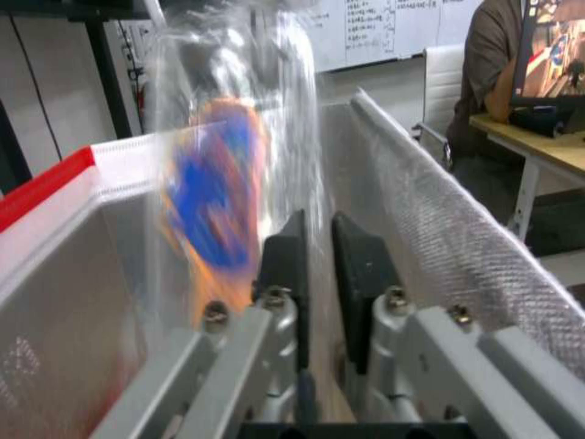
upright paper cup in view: NO
range to the box at <129, 238>: 205 mm
